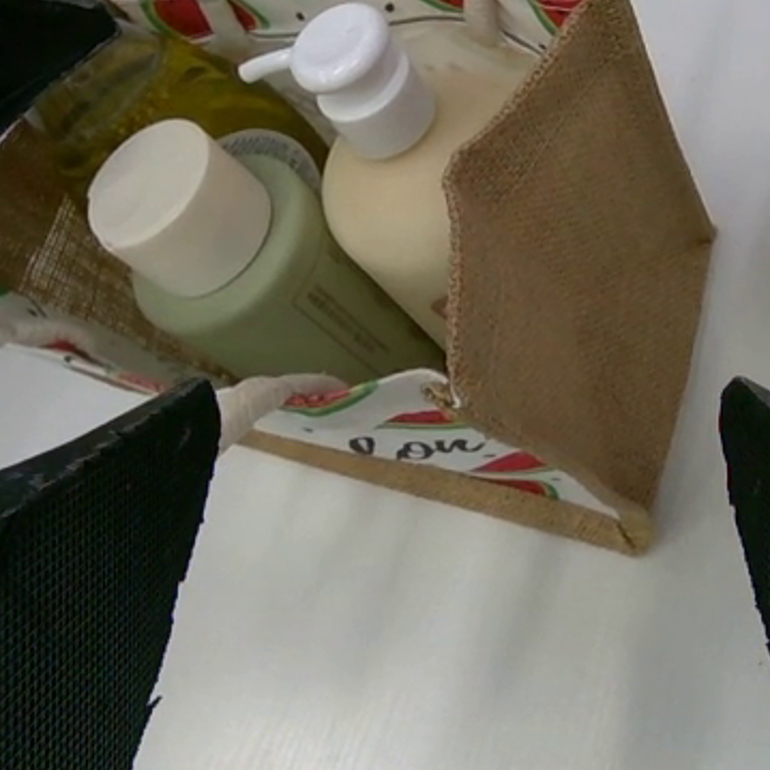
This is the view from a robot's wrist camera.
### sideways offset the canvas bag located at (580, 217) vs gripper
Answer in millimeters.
34 millimeters to the right

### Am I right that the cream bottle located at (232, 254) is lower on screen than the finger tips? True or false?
False

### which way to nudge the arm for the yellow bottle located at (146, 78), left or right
Left

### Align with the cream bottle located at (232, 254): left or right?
Left

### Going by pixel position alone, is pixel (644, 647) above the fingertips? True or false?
False

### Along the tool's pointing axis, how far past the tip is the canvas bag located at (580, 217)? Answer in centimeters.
About 10.6 centimeters

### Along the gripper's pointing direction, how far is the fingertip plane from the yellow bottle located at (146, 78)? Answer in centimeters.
About 16.4 centimeters

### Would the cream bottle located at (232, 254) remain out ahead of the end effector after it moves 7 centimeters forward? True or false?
True

